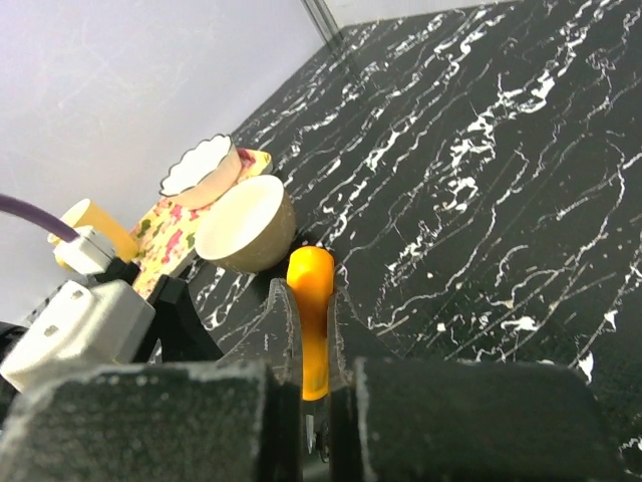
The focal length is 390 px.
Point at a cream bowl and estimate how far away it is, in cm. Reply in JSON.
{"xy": [266, 226], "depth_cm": 37.3}
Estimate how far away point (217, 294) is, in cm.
45.2
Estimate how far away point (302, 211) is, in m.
0.470
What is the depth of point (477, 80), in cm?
45.4
